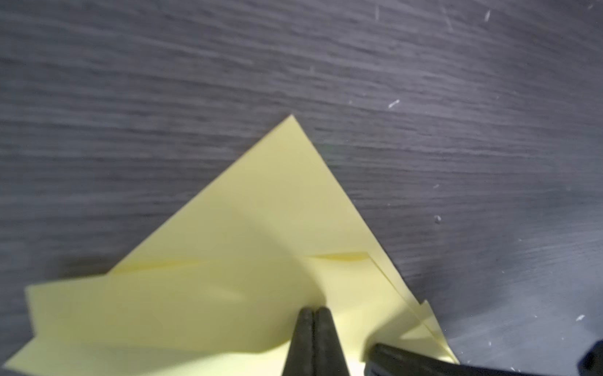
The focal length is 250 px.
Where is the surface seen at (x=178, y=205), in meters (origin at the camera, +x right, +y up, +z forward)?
(-0.033, -0.004, 0.068)

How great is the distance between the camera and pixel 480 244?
11.8 cm

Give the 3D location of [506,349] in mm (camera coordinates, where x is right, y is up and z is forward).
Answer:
(145, -107, 169)

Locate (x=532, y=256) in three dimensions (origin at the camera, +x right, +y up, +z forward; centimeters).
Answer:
(13.6, -3.8, 13.9)

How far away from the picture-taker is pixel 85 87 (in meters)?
0.054

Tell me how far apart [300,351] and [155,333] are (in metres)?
0.046

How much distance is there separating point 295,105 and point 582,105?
138 millimetres

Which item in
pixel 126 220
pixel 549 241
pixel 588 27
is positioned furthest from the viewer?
pixel 549 241

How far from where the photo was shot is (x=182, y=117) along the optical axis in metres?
0.061

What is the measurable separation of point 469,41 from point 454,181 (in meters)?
0.048

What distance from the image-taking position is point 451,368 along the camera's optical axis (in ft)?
0.296

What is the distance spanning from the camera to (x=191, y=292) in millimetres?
78

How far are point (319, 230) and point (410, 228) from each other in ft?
0.135

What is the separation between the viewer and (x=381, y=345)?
4.42 inches

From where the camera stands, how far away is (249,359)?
9.6 cm

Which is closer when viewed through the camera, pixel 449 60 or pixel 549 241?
pixel 449 60

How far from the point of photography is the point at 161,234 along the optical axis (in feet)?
0.226

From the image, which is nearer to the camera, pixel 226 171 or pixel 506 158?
pixel 226 171

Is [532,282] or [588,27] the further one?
[532,282]

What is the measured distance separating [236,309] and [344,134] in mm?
66

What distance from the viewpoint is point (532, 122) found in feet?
0.328

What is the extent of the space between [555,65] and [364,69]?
0.088m

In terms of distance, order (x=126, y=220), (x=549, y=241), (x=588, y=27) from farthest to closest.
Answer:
(x=549, y=241), (x=588, y=27), (x=126, y=220)
